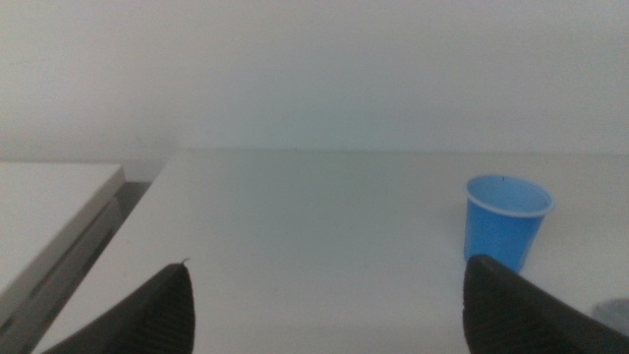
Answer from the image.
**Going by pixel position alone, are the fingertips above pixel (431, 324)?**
yes

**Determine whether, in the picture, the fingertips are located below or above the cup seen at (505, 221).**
below

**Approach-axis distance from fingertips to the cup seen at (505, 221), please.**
about 22.2 centimeters

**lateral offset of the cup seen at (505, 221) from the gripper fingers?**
right by 15.1 centimeters

